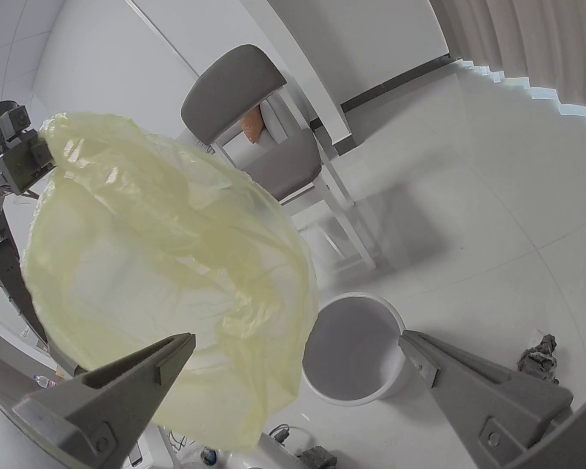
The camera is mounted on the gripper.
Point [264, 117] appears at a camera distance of 47.7 in.
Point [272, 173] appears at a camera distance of 23.6 in.
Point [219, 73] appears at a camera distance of 24.4 in.
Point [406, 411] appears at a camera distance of 16.4 in.
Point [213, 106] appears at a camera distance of 27.0 in.
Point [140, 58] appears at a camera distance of 58.1 in.
